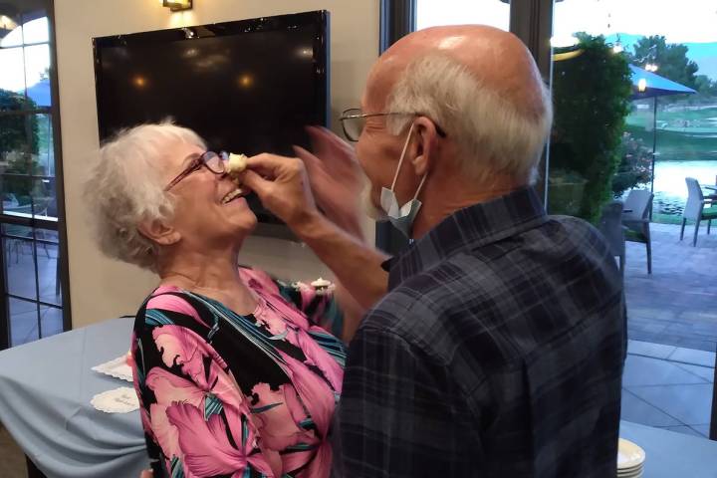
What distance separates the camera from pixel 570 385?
0.78 metres

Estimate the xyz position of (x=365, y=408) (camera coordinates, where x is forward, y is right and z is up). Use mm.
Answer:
(682, 8, -186)

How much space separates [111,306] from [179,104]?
1523mm

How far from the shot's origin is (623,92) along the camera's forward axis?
2277 mm

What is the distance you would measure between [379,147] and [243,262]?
7.81 ft

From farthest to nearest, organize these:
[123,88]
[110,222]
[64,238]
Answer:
1. [64,238]
2. [123,88]
3. [110,222]

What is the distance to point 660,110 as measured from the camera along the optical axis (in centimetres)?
222

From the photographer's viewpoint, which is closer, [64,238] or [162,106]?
[162,106]

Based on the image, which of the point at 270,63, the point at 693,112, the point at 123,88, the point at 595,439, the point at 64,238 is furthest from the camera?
the point at 64,238

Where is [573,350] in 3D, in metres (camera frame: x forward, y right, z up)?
(0.77, 0.27, -0.14)

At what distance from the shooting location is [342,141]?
1724mm

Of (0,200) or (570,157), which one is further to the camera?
(0,200)

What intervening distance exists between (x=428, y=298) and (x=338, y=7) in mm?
2249

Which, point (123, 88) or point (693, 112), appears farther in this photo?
point (123, 88)

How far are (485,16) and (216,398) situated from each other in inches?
77.9

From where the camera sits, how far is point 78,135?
374 cm

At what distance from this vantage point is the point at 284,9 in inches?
111

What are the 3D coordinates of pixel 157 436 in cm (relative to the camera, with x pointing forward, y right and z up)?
(104, -33, -33)

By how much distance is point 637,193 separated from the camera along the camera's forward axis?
2318 mm

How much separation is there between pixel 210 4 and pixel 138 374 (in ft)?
8.02

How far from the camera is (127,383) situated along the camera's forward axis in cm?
223

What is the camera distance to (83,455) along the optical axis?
211 cm

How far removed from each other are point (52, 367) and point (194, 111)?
4.20ft
